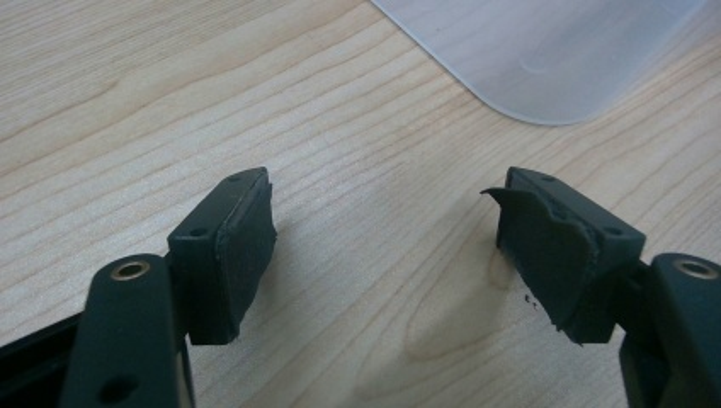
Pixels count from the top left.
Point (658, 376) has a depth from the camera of 5.9 centimeters.
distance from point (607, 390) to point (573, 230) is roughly 5.1 centimeters
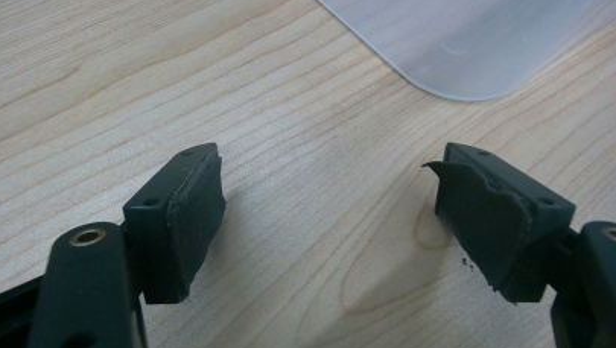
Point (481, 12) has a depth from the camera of 14.5 centimeters.
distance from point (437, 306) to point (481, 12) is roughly 12.7 centimeters
